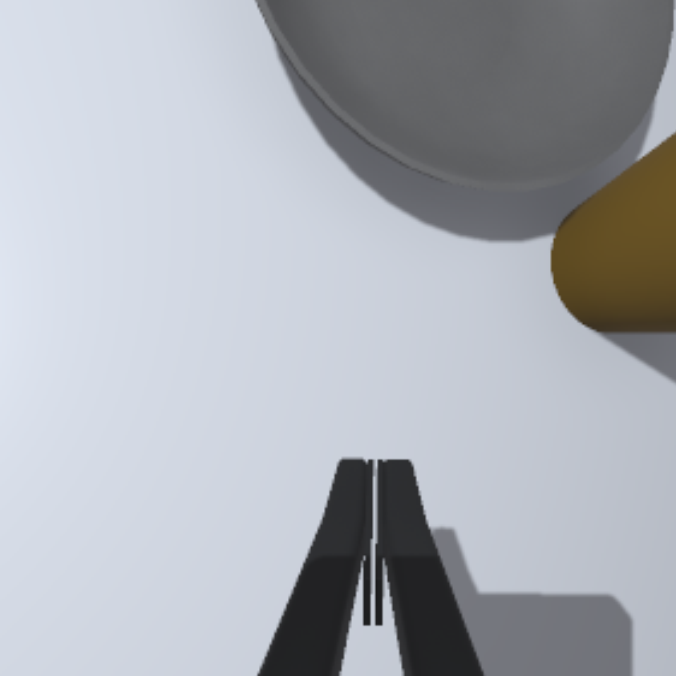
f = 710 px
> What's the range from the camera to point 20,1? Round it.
0.28 m
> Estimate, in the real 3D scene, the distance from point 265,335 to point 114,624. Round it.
0.12 m
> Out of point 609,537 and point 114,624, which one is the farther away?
point 609,537
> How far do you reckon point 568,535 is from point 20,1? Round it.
0.31 m
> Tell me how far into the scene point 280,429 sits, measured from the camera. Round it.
0.28 m
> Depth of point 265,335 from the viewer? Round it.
0.29 m
